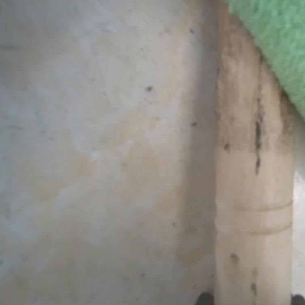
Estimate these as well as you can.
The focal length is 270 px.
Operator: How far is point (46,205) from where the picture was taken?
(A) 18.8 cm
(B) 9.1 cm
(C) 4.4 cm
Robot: B
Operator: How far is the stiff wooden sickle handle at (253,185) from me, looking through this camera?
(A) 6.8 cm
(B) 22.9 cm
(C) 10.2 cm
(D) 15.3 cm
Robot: A
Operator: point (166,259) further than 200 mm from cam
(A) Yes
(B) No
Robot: B
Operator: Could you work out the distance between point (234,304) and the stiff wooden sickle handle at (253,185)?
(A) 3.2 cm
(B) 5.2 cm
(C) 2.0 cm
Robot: A
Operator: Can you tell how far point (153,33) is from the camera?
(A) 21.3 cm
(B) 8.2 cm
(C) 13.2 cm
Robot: B
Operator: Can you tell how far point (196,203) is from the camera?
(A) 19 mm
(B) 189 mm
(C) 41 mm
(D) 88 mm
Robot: D
